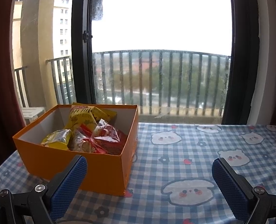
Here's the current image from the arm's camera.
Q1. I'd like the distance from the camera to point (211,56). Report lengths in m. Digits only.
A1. 0.644

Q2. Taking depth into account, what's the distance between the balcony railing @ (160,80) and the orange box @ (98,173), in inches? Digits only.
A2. 22.9

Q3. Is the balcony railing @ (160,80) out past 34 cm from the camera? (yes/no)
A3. Yes.

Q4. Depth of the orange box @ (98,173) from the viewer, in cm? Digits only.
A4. 26.1

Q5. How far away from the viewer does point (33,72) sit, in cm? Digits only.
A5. 204.1

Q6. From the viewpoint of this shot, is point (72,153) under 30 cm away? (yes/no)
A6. Yes.

